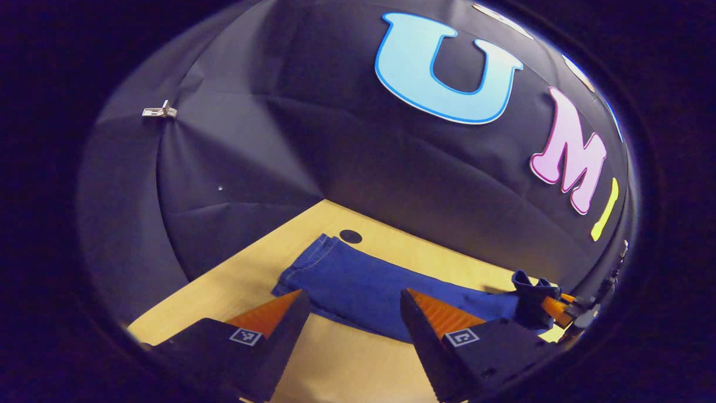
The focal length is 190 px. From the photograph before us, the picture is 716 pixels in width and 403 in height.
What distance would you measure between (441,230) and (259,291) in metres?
0.459

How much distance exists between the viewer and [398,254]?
42.5 cm

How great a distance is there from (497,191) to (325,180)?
44.7 centimetres

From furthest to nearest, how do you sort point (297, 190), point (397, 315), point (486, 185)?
point (297, 190) > point (486, 185) > point (397, 315)

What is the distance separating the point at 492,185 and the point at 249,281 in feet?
1.709

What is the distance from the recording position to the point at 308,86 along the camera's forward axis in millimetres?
349

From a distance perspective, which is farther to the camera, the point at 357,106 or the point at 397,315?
the point at 357,106

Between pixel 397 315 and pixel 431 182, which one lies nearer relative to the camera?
pixel 397 315

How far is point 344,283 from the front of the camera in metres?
0.287

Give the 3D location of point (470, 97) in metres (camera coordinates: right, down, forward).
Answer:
(0.217, -0.231, 0.263)

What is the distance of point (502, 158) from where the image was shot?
302mm

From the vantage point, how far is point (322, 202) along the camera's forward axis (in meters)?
0.572

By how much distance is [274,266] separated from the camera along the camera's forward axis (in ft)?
0.946

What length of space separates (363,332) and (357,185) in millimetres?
385

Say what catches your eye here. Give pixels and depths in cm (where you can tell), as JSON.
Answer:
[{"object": "jeans", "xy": [370, 287], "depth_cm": 29.3}, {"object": "pale yellow wooden bench", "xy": [358, 370]}, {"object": "cuffs", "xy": [310, 253], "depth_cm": 34.1}]

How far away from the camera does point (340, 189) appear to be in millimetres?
528

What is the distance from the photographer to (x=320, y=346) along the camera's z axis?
0.172m

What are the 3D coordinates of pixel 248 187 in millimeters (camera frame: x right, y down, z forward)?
(-312, -48, 474)
